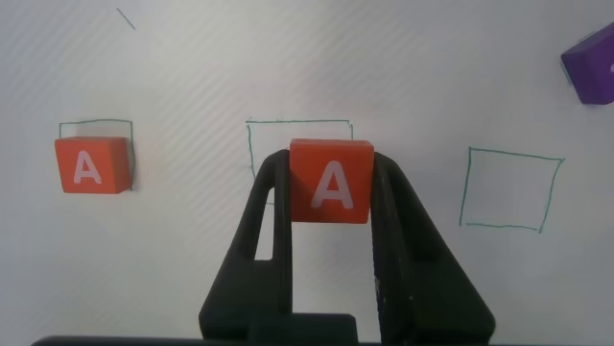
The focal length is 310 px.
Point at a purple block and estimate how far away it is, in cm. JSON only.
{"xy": [590, 65], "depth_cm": 14.7}
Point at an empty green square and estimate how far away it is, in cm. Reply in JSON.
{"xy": [299, 125], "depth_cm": 17.1}
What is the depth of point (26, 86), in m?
0.170
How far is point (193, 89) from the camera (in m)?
0.168
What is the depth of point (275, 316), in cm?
6.4
